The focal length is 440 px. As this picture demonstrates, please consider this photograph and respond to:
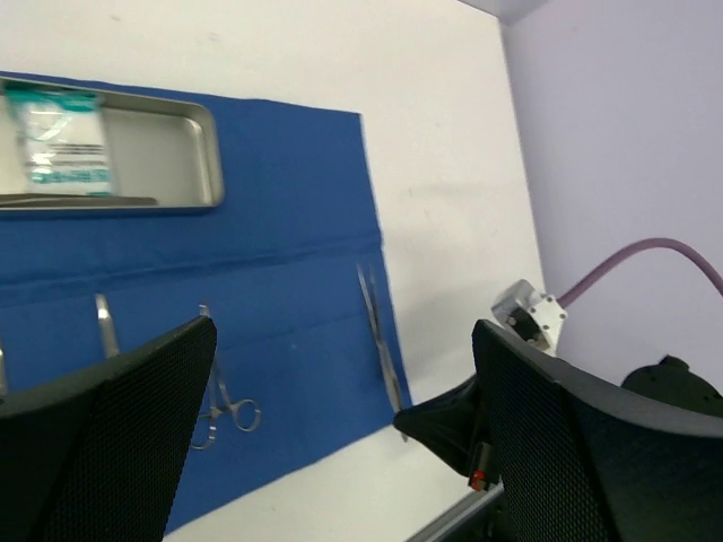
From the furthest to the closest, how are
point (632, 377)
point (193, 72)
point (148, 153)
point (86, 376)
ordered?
point (193, 72) → point (148, 153) → point (632, 377) → point (86, 376)

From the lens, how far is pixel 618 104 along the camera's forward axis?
664 mm

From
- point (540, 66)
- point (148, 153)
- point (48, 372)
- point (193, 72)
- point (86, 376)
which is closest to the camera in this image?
point (86, 376)

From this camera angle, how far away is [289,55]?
18.36 inches

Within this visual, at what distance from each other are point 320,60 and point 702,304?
24.09 inches

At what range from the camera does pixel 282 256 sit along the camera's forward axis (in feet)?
1.428

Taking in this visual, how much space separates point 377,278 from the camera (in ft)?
1.674

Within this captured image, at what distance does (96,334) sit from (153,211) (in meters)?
0.104

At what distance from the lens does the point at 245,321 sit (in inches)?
15.89

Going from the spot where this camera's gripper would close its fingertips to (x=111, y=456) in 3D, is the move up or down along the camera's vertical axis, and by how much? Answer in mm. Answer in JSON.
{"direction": "down", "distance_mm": 19}

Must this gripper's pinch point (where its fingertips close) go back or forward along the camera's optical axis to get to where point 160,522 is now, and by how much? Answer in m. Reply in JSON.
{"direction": "back", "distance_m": 0.039}

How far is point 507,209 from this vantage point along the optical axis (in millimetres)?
702

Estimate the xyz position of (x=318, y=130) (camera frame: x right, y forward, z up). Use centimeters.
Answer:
(-4.5, 48.0, 15.6)

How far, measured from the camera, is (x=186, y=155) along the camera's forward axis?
38.6cm

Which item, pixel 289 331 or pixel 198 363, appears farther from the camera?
pixel 289 331

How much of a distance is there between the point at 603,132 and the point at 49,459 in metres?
0.792

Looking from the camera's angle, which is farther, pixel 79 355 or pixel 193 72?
pixel 193 72

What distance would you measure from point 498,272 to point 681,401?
0.425m

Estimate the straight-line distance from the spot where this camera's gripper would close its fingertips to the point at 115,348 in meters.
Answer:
0.260

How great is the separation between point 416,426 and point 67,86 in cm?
37.9

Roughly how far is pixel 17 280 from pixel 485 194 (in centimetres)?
57.3

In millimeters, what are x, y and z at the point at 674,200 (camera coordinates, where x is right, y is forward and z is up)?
(451, 626, 105)

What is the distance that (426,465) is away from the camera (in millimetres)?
532

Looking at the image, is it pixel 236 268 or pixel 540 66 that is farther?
pixel 540 66

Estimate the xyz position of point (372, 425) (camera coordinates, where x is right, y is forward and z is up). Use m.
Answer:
(0.013, 0.483, -0.165)

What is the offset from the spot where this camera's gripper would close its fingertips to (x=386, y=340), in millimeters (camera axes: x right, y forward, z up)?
(37, 359, -59)

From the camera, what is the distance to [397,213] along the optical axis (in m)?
0.543
